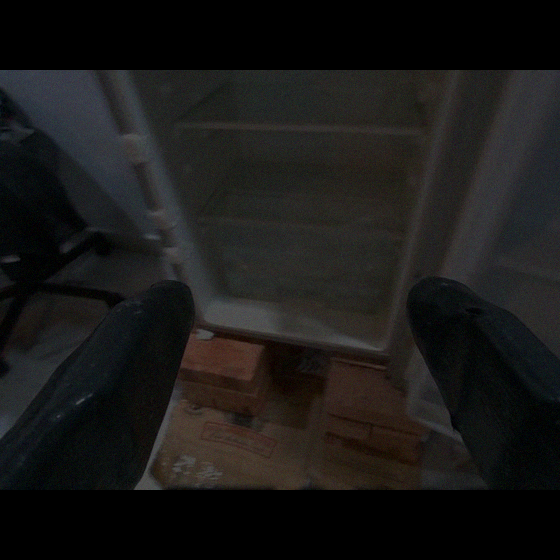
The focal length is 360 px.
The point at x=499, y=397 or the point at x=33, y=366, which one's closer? The point at x=499, y=397 is closer.
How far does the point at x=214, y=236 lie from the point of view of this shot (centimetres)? Approximately 70.8 centimetres.
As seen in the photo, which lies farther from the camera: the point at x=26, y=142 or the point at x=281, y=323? Farther: the point at x=26, y=142
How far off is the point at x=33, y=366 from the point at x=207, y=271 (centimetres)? The distance is about 64.7 centimetres.
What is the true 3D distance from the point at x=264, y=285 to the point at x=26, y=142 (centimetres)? Somewhere around 81.8 centimetres.
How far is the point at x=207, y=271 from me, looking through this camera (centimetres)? It's 73.7 centimetres away.
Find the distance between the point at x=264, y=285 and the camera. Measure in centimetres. Its depth is about 77.6 centimetres.
